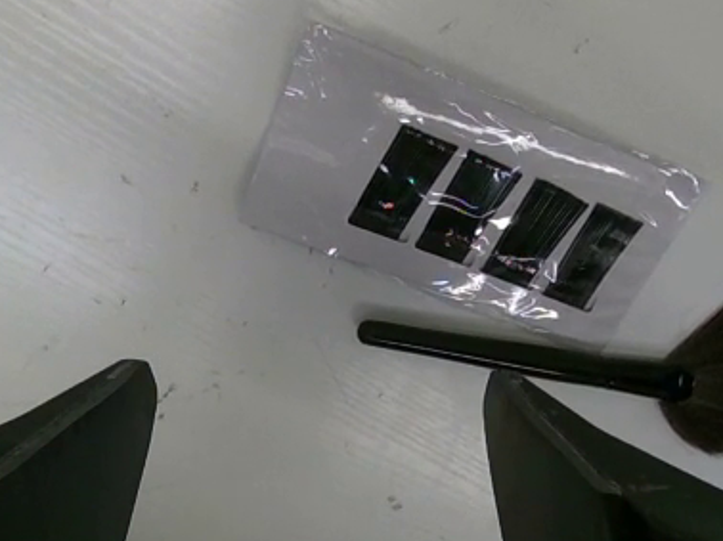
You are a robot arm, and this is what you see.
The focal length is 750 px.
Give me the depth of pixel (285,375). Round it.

About 0.32 m.

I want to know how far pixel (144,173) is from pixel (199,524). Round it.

About 0.17 m.

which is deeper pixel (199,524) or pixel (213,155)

Pixel (199,524).

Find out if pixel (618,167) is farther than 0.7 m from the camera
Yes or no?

No.

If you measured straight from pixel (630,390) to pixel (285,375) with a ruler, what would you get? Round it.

About 0.15 m.

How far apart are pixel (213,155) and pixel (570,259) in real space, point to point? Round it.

About 0.15 m.

